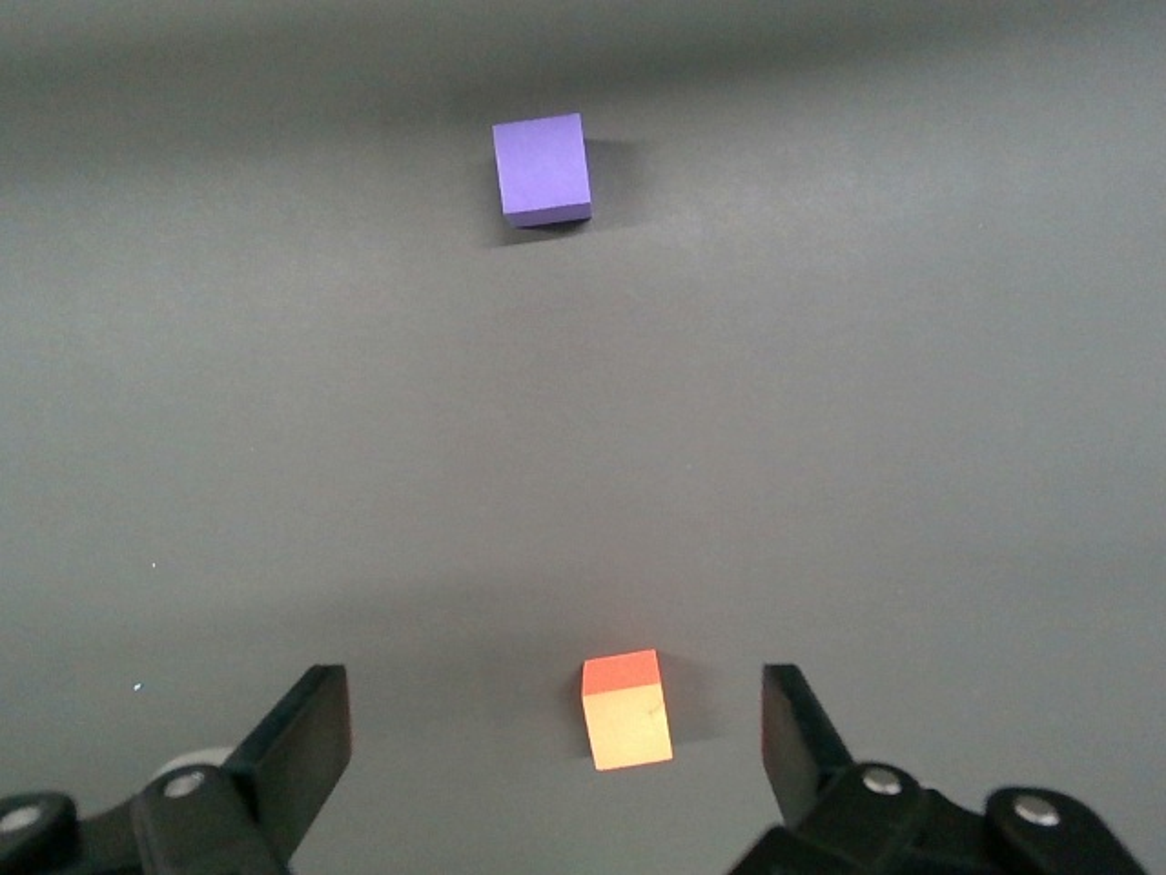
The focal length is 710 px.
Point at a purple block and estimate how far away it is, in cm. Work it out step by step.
Position in the image: (540, 155)
Edge pixels: (500, 177), (585, 165)
Size in pixels = √((585 − 500)² + (177 − 165)²) = 86 px
Real size ≈ 5.9 cm
Distance = focal length × real size ÷ size in pixels = 710 × 5.9 ÷ 86 = 48.7 cm
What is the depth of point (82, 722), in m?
0.614
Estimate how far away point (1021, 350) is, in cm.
54.8
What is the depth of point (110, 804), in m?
0.624
